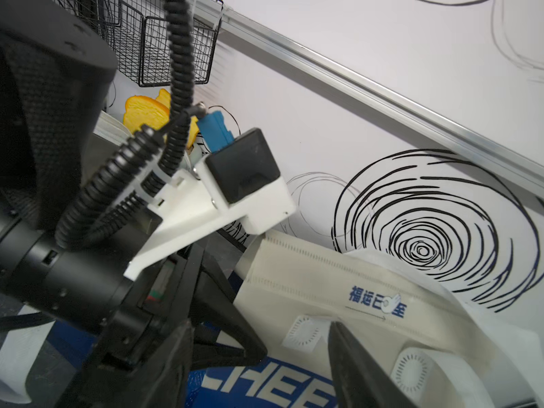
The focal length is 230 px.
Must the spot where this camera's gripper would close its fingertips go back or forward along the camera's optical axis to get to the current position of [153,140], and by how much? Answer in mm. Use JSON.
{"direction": "back", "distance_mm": 20}

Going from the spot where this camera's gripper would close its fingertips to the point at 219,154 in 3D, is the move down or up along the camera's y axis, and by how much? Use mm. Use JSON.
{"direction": "up", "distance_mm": 72}

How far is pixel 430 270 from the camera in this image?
44.3cm

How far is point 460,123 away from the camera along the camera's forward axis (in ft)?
1.10

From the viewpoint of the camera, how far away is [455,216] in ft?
1.29

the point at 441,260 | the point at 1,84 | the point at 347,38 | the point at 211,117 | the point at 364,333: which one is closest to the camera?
the point at 1,84

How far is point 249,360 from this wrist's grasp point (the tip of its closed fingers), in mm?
69

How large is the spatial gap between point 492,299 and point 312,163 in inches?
14.96

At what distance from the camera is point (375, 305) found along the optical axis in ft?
0.53

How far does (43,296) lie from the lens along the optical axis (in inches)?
4.00

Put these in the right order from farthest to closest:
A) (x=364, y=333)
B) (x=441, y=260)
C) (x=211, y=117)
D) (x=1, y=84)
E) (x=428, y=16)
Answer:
(x=441, y=260) > (x=428, y=16) > (x=364, y=333) > (x=211, y=117) > (x=1, y=84)

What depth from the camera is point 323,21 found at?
1.183 feet

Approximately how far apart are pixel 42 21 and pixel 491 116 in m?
0.45

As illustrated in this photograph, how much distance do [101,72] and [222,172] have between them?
59 mm

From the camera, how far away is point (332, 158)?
44.5cm

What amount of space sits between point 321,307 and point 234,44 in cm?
47.3

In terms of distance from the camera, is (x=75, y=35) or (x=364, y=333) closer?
(x=75, y=35)

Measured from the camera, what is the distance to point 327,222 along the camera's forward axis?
500 mm

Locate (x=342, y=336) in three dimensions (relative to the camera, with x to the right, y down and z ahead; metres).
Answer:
(0.025, 0.044, 0.084)

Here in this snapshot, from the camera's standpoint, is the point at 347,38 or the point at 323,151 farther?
the point at 323,151

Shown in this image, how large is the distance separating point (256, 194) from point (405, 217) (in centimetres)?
40.3

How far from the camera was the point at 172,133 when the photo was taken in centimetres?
10.4

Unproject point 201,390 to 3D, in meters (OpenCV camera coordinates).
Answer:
(-0.053, 0.128, 0.166)

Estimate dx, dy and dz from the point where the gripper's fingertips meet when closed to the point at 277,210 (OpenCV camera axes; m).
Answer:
(0.007, -0.047, 0.022)

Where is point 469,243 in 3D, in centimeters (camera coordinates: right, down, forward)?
(32.8, 6.1, 39.8)

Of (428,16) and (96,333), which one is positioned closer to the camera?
(96,333)
